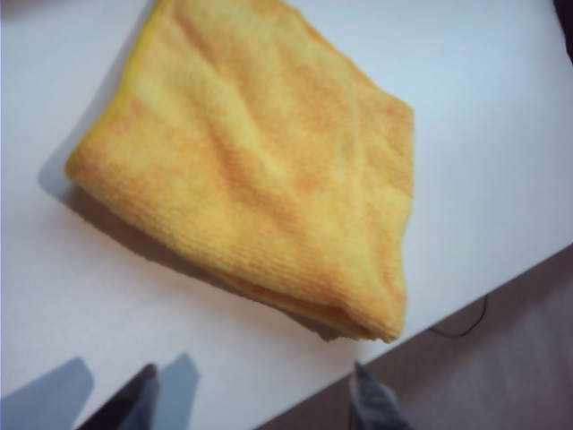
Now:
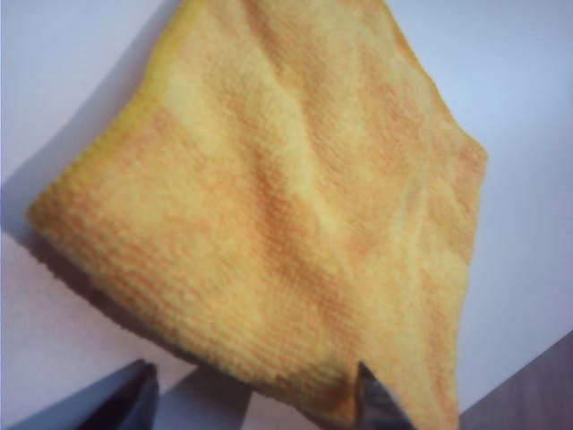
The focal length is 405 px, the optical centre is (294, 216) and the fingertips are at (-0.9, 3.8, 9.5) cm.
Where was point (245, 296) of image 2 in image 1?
[216, 215]
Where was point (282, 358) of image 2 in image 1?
[251, 254]
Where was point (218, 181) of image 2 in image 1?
[184, 143]
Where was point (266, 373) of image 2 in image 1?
[241, 262]
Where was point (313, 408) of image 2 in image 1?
[280, 284]
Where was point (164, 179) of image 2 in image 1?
[145, 142]
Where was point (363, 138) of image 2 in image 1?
[292, 106]
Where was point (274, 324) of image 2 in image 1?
[241, 232]
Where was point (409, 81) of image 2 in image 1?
[324, 61]
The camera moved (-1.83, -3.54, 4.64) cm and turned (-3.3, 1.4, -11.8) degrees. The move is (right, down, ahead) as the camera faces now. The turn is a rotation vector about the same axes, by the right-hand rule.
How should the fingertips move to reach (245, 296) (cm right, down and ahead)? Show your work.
Match in image 1: (216, 215)
Lens distortion: small
With the camera's turn undone = (216, 215) rotated by (3.3, -1.4, 11.8) degrees = (210, 175)
Disparity in y = 175 - 296 = -121 px
Pixels from centre = 175 - 216 = -41 px
Depth = (focal length × move down - pixels from centre × move ahead) / disparity = (405 × (-3.54) - (-41) × 4.64) / (-121) = (-1433.7 - (-190.24)) / (-121) = -1243.46 / (-121) = 10.3 cm
Right of the camera = (x - centre x) × depth / focal length = (245 - 294) × 10.3 / 405 = -1.2 cm
Down from the camera = (y - centre y) × depth / focal length = (296 - 216) × 10.3 / 405 = 2.0 cm
Offset = (right, down, depth) - fingertips = (-1.2, 2.0, 10.3) - (-0.9, 3.8, 9.5) = (-0.3, -1.8, 0.8) cm
Is that point where the fingertips would close? maybe
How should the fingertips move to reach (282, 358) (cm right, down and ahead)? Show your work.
Match in image 1: (251, 254)
Lens distortion: small
With the camera's turn undone = (251, 254) rotated by (3.3, -1.4, 11.8) degrees = (237, 220)
Disparity in y = 220 - 358 = -138 px
Pixels from centre = 220 - 216 = 4 px
Depth = (focal length × move down - pixels from centre × move ahead) / disparity = (405 × (-3.54) - 4 × 4.64) / (-138) = (-1433.7 - 18.56) / (-138) = -1452.26 / (-138) = 10.5 cm
Right of the camera = (x - centre x) × depth / focal length = (282 - 294) × 10.5 / 405 = -0.3 cm
Down from the camera = (y - centre y) × depth / focal length = (358 - 216) × 10.5 / 405 = 3.7 cm
Offset = (right, down, depth) - fingertips = (-0.3, 3.7, 10.5) - (-0.9, 3.8, 9.5) = (0.6, -0.1, 1.0) cm
Is that point where the fingertips would close? maybe
